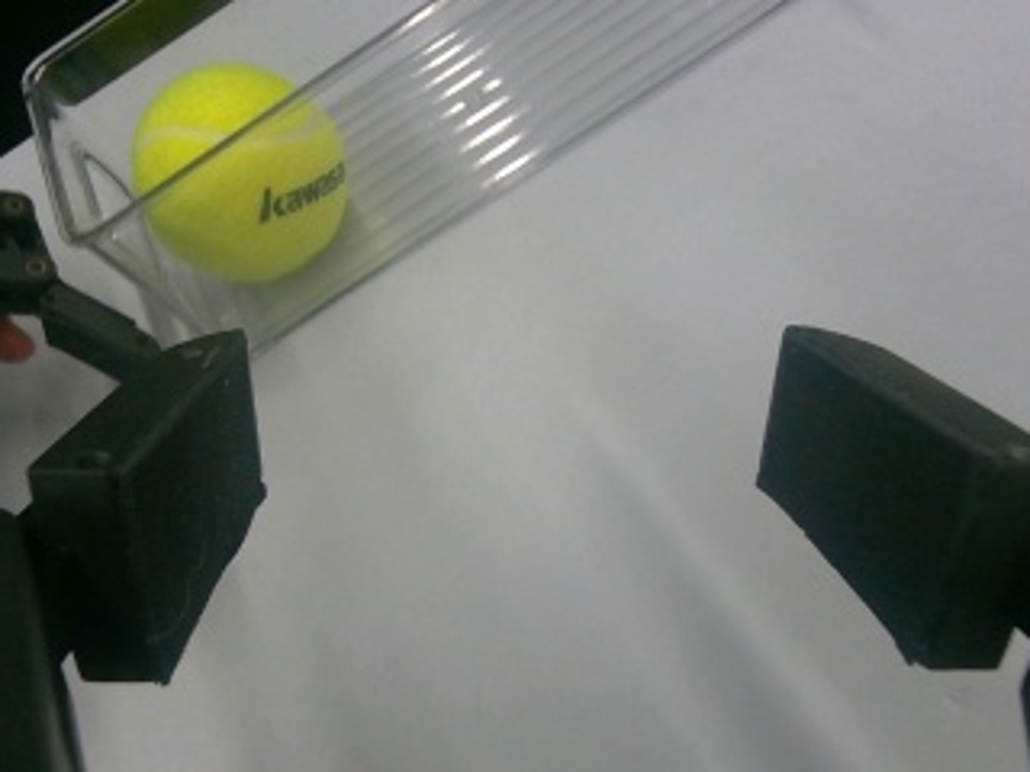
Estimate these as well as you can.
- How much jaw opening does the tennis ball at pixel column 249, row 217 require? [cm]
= 7
